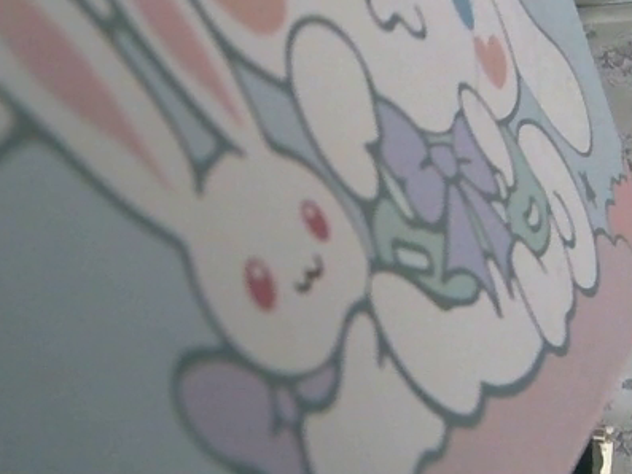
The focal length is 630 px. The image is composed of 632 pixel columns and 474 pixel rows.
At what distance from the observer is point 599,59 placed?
2.432 feet

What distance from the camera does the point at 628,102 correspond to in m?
0.718

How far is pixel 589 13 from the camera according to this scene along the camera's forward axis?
754 millimetres

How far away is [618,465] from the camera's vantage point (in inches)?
24.74
